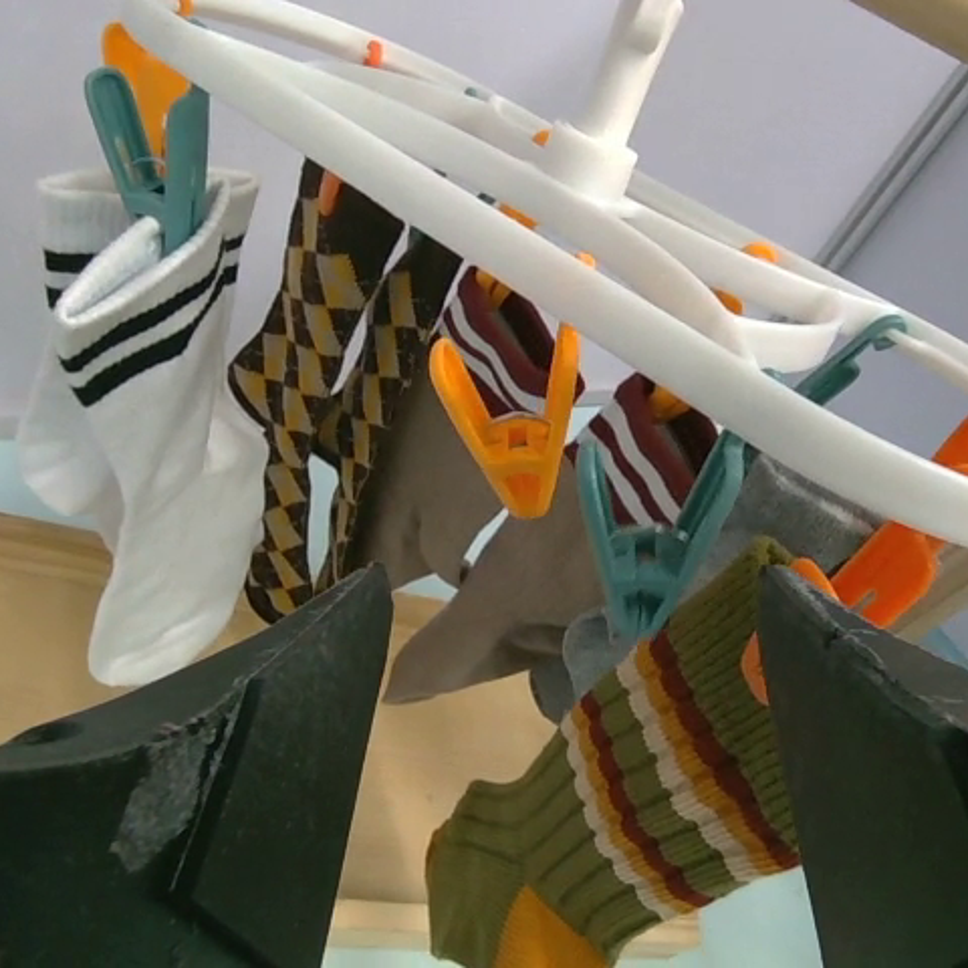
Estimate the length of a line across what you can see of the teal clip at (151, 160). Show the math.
Real size ≈ 2.7 cm
Opposite edges: (107, 160), (206, 160)
Size in the image = 206 - 107 = 99 px
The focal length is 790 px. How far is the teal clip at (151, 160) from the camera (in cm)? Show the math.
Depth = focal length · real size / size in the image = 790 · 2.7 / 99 = 21.5 cm
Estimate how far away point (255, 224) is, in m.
0.610
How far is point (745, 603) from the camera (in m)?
0.216
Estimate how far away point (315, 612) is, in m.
0.118
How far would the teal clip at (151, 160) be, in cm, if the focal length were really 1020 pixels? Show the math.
Depth = focal length · real size / size in the image = 1020 · 2.7 / 99 = 27.8 cm
